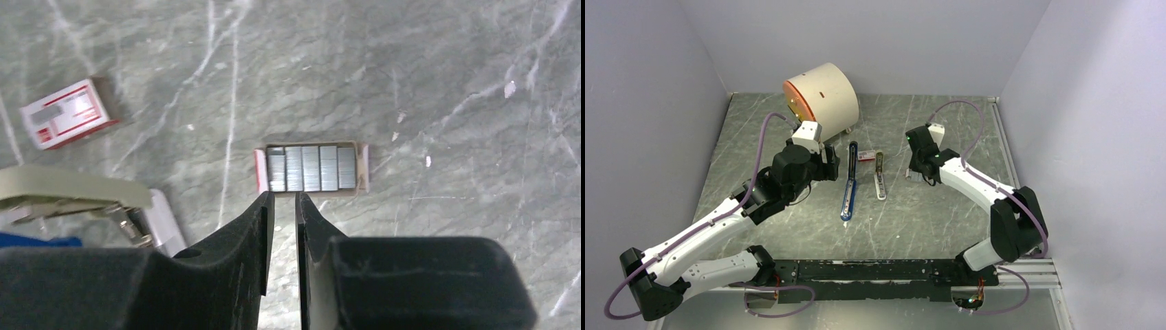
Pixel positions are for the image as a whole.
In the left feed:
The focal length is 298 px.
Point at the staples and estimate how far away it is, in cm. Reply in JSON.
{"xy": [311, 168], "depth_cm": 22.8}
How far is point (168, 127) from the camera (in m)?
0.243
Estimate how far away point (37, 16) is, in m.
0.241
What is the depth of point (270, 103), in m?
0.232
